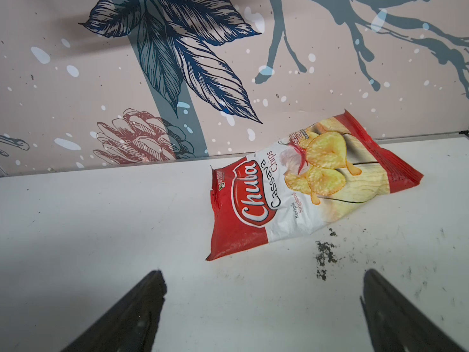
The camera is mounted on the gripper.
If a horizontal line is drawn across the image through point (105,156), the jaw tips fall below it.
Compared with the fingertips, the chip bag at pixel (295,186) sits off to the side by 4.7 cm to the right.
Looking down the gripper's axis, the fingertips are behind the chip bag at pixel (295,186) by 18.5 cm.
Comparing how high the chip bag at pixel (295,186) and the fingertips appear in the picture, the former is higher.
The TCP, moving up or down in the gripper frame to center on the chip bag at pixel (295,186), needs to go 8.0 cm down.
